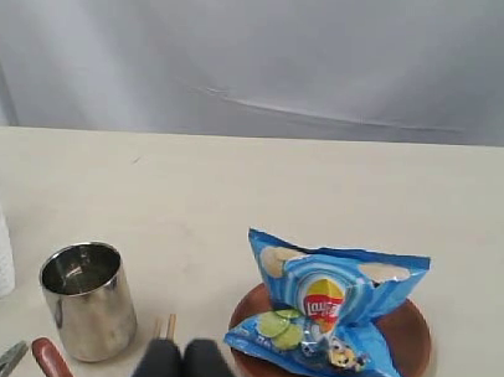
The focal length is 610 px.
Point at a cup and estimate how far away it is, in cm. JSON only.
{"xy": [83, 279], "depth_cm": 52.4}
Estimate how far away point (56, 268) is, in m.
0.513
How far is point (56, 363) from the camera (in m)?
0.398
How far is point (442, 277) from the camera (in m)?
0.522
